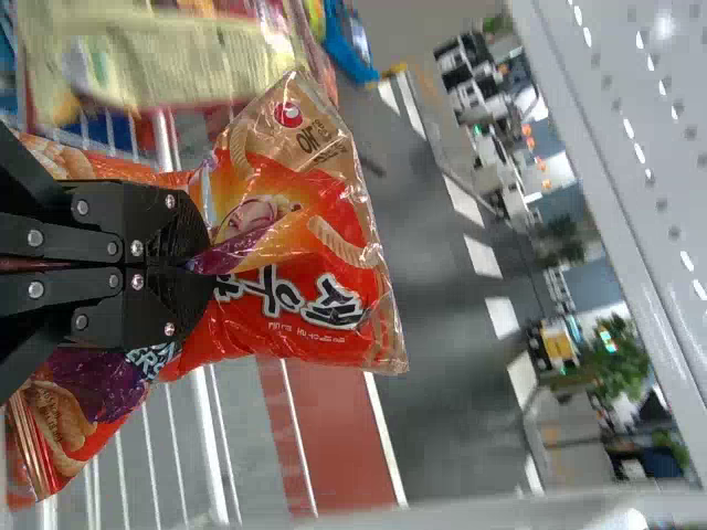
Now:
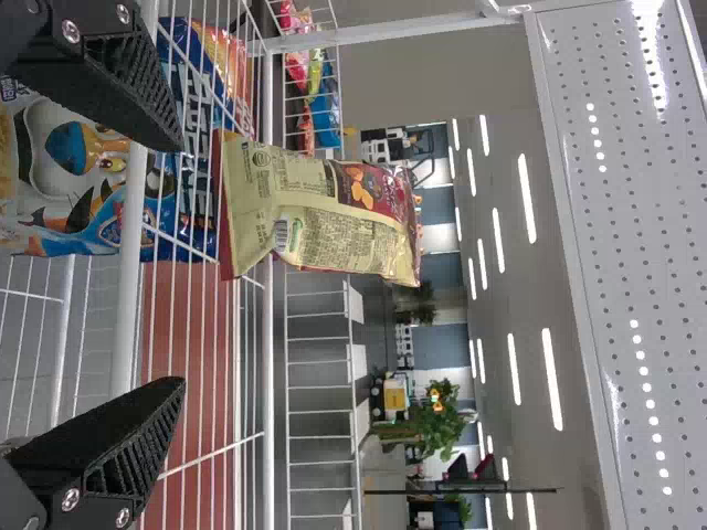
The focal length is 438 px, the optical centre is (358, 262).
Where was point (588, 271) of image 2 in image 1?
out of view
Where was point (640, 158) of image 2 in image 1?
out of view
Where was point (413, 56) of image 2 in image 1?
out of view
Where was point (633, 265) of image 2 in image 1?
out of view
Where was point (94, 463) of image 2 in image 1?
on the gripper
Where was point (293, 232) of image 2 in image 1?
[97, 62]
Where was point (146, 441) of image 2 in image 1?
on the gripper
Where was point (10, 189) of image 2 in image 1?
out of view
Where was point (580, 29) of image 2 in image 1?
out of view
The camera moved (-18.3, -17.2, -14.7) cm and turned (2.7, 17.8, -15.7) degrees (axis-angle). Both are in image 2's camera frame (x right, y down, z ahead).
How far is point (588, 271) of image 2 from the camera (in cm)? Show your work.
Same point in image 1: out of view, so can't triangulate
Depth ≈ 46.5 cm
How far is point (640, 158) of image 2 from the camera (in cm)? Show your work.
Same point in image 1: out of view, so can't triangulate
Depth ≈ 47.6 cm
